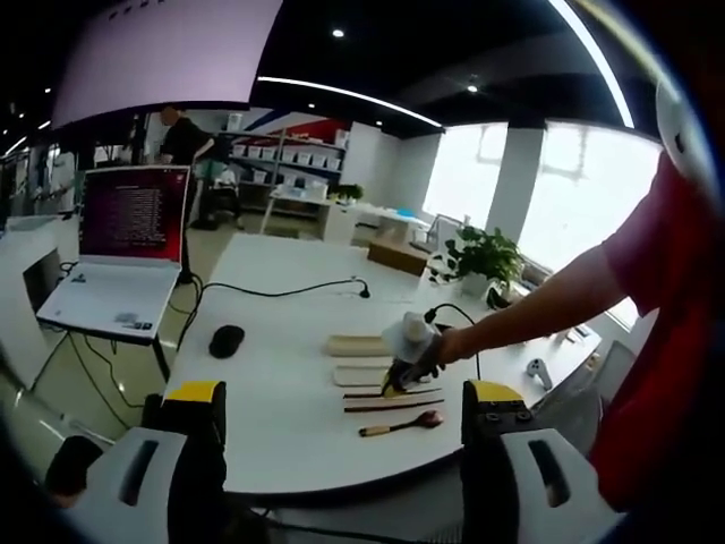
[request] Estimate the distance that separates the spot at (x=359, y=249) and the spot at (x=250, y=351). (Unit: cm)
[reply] 98.6 centimetres.
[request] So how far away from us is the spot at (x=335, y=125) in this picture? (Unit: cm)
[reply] 528.0 centimetres.
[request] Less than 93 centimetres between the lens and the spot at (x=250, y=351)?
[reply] Yep.
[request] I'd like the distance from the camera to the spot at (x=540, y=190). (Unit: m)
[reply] 2.095 metres.
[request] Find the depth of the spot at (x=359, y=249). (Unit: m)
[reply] 1.373 metres.
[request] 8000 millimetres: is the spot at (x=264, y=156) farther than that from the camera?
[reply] Nope.
